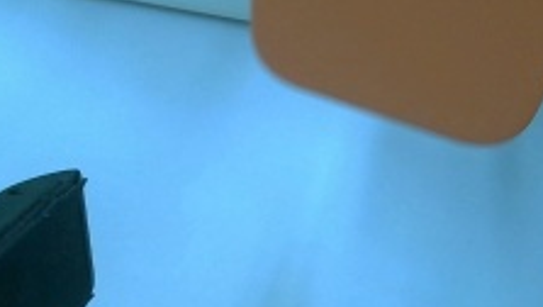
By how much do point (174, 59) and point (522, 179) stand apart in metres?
0.182

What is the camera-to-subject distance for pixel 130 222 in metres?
0.218

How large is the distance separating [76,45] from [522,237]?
242mm

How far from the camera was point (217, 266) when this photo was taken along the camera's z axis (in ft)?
0.670

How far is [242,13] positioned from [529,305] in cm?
20.1

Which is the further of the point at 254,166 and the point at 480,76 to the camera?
the point at 254,166

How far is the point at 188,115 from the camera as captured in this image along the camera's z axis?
257mm

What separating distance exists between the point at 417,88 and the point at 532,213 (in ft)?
0.397

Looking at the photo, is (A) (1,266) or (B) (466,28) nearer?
(A) (1,266)

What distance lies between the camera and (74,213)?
89 millimetres

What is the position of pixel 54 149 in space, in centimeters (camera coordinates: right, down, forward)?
(-9.8, -0.2, 24.3)

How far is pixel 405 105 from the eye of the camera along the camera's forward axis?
13.6 centimetres

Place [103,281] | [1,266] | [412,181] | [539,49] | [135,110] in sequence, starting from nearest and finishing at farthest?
1. [1,266]
2. [539,49]
3. [103,281]
4. [412,181]
5. [135,110]

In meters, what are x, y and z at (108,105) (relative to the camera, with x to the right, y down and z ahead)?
(-0.079, -0.023, 0.262)

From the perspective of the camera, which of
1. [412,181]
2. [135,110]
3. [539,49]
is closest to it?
[539,49]

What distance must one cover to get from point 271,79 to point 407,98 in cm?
14.6

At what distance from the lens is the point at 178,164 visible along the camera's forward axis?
237 millimetres

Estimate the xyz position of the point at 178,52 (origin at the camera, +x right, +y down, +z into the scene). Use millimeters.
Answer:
(-50, -55, 288)

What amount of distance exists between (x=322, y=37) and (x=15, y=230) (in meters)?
0.087

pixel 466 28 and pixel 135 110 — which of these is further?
pixel 135 110

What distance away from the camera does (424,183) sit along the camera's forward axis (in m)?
0.230

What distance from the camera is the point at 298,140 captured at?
0.809 ft

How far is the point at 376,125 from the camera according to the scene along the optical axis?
252mm
